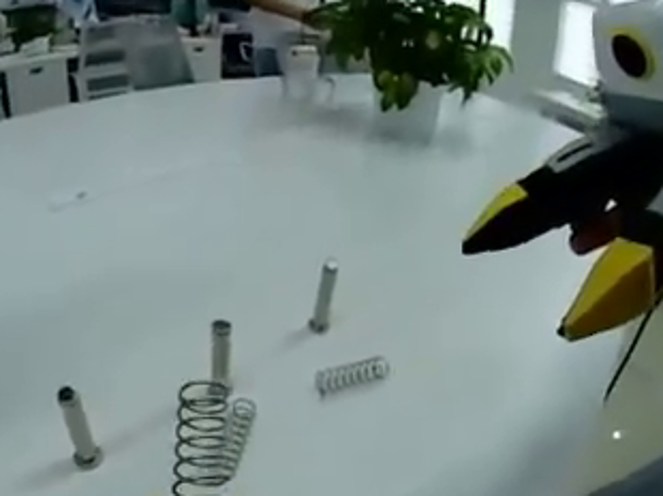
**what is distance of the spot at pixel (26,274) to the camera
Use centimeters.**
35.0 cm

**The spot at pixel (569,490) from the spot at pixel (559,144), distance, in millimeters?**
1278 mm

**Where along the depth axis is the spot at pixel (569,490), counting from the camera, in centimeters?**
25.1 cm

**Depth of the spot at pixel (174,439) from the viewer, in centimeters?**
24.0 cm

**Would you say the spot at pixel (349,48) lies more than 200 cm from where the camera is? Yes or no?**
no

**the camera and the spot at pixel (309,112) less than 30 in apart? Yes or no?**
no

